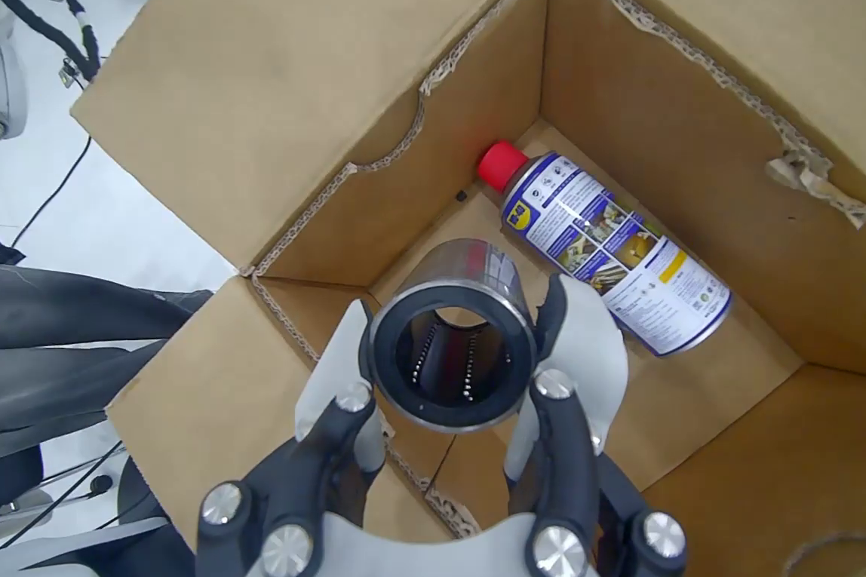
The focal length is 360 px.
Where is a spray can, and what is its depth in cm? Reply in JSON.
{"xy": [654, 290], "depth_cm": 22.9}
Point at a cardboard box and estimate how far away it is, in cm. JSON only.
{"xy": [309, 90], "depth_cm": 17.1}
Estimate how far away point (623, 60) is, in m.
0.181
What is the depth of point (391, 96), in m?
0.172
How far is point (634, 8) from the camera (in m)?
0.154
